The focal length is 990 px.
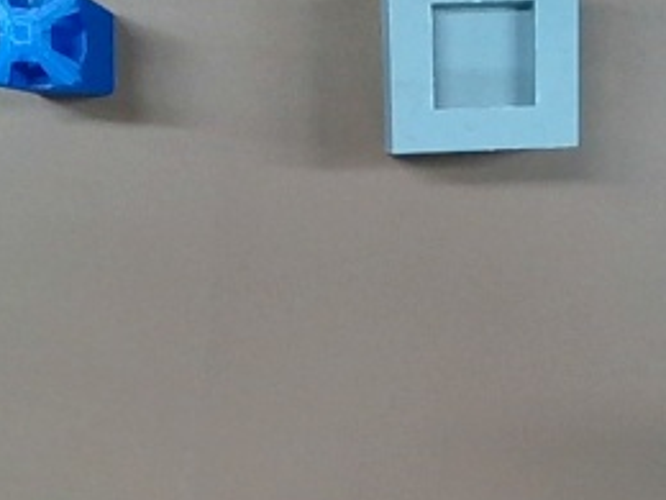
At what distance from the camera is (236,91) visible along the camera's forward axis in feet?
1.824

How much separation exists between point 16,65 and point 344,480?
292 mm

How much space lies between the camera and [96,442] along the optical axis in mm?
573

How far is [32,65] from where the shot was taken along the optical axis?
0.502 meters

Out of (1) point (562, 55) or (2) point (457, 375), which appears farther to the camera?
(2) point (457, 375)

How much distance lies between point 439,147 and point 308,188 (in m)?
0.097

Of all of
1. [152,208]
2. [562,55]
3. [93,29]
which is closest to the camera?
[562,55]

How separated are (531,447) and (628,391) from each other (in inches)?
2.59

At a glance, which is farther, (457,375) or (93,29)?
(457,375)

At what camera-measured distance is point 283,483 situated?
1.891 ft

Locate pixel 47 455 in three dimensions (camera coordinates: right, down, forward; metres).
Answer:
(-0.168, 0.121, 0.573)

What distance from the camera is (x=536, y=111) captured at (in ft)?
1.588

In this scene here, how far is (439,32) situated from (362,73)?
0.245 feet

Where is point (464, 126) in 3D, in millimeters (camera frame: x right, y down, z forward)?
(64, -59, 487)

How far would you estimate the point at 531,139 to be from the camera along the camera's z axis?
1.596 feet

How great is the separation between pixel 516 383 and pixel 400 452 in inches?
3.10

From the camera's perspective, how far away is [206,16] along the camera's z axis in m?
0.552

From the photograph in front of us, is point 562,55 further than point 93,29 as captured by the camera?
No

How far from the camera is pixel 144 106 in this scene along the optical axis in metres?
0.556

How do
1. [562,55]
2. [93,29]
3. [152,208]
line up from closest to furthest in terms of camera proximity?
[562,55]
[93,29]
[152,208]

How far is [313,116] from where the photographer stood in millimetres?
558

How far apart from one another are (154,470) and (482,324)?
210 millimetres

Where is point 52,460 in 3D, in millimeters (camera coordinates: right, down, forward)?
(-165, 124, 573)
